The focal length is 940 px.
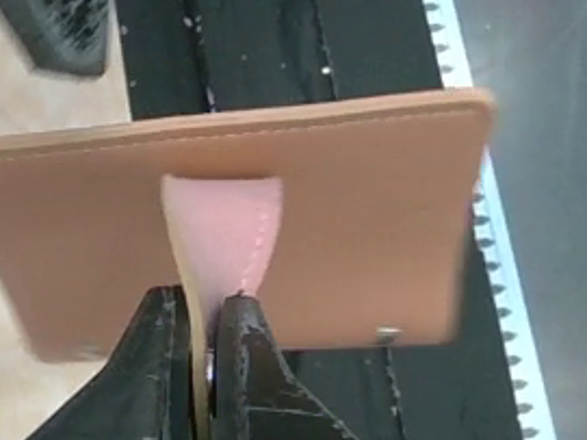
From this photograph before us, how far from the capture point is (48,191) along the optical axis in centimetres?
16.3

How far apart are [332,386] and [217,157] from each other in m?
0.29

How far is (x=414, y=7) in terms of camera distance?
1.544 ft

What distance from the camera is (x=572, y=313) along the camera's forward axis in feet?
1.47

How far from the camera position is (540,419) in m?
0.44

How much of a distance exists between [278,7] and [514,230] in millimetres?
158

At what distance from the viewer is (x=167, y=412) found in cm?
9.4

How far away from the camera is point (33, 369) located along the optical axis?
1.407ft

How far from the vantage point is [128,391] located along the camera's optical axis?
100 mm

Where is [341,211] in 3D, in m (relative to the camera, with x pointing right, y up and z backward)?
(0.008, 0.002, -0.177)

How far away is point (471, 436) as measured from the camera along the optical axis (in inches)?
16.96

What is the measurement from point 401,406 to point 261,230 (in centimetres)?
28.7

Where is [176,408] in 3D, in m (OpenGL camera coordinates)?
(-0.012, -0.020, -0.097)

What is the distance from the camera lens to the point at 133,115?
0.46 meters

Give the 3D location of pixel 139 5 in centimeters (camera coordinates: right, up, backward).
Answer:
(-7.9, 11.0, -47.1)
